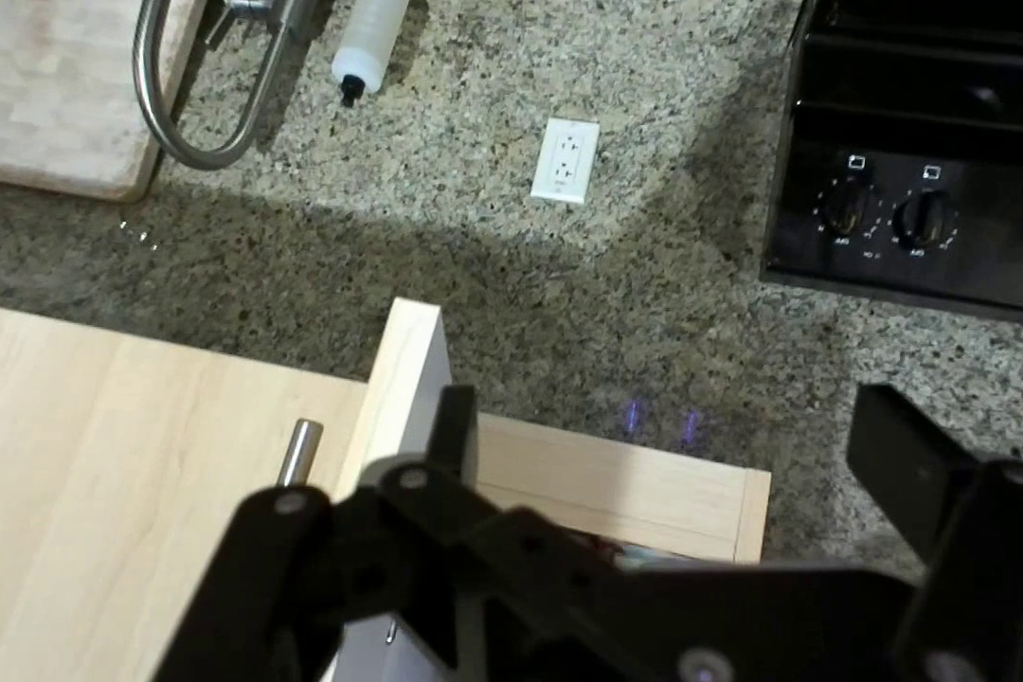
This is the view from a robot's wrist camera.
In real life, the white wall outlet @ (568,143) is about 10.8 cm long.
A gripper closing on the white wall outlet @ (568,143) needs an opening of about 6.8 cm.
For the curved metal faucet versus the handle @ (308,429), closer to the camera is the handle.
